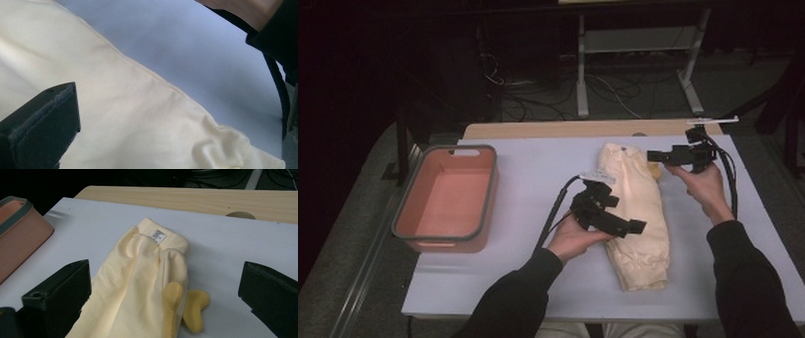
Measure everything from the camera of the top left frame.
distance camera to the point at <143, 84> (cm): 21.8
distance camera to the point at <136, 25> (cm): 30.0
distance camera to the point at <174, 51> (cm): 29.8
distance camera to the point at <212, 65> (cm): 30.9
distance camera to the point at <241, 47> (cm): 36.2
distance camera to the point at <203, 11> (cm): 39.1
